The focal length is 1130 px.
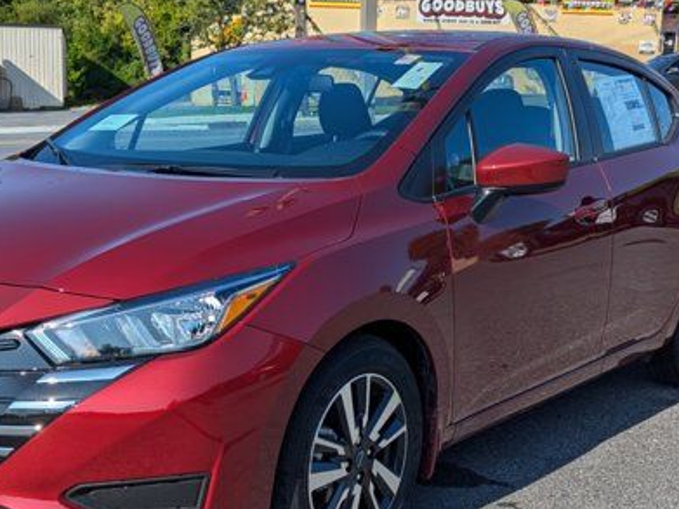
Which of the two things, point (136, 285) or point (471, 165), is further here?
point (471, 165)

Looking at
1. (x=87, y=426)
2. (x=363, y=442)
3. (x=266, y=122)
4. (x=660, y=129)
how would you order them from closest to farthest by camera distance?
1. (x=87, y=426)
2. (x=363, y=442)
3. (x=266, y=122)
4. (x=660, y=129)

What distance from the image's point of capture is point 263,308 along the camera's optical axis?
2.99 m

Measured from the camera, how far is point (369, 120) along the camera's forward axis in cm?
392

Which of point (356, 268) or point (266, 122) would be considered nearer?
point (356, 268)

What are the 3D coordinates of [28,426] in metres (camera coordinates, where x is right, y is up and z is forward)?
(-0.79, -0.44, 2.81)

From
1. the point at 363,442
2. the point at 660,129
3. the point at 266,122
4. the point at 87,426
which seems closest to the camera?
the point at 87,426

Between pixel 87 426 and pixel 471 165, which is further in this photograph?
pixel 471 165

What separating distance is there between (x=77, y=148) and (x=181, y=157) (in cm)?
55

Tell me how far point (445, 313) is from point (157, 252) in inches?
40.6

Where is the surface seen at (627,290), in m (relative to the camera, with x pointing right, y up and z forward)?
(1.18, -0.15, 4.72)

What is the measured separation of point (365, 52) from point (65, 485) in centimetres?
222

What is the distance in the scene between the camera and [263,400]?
296cm

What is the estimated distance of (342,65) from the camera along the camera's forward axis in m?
4.29

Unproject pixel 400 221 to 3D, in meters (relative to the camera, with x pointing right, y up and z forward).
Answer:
(0.19, 0.10, 3.51)

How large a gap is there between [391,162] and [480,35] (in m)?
1.14

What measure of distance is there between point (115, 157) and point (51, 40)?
55.6 metres

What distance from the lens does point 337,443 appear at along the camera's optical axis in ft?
10.8

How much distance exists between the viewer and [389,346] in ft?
11.2

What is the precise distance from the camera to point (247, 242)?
10.2 feet

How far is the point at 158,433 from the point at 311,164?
48.1 inches

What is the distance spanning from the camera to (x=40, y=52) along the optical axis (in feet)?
186

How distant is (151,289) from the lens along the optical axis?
291cm
